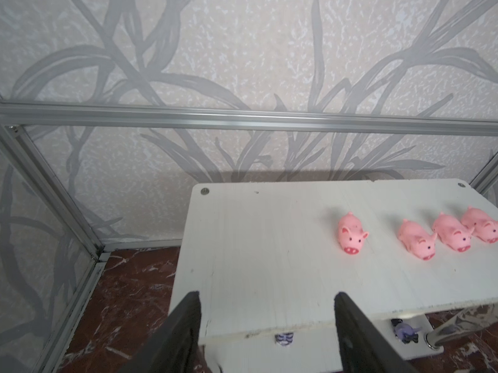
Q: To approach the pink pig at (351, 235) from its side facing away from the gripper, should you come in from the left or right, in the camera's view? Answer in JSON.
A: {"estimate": "right"}
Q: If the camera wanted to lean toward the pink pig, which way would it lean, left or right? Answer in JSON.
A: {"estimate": "right"}
